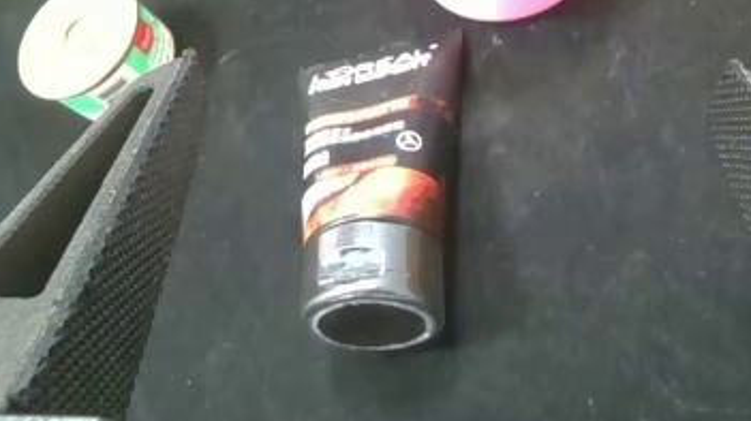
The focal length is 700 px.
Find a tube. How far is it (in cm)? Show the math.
Location: (379, 148)
Opposite edges: (304, 190), (448, 190)
Apparent size = 448 − 304 = 144 px
True size ≈ 5.2 cm
Depth = focal length × true size ÷ apparent size = 700 × 5.2 ÷ 144 = 25.3 cm
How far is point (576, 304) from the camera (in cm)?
24.1
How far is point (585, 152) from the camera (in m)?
0.262
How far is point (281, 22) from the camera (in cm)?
33.7
